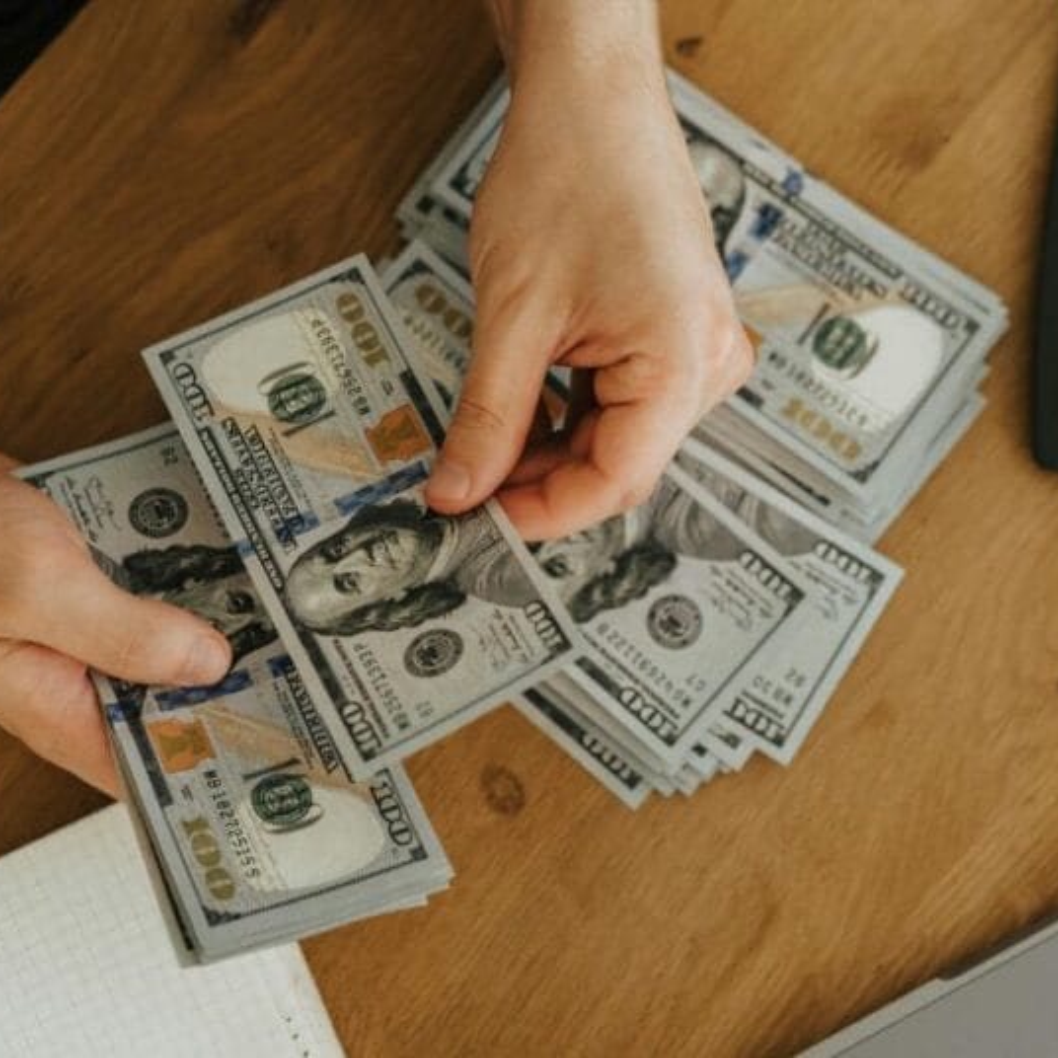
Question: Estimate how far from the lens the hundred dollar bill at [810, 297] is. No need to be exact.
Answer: Approx. 661 mm

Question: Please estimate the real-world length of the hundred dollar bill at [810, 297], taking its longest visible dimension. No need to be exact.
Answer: Approx. 160 mm

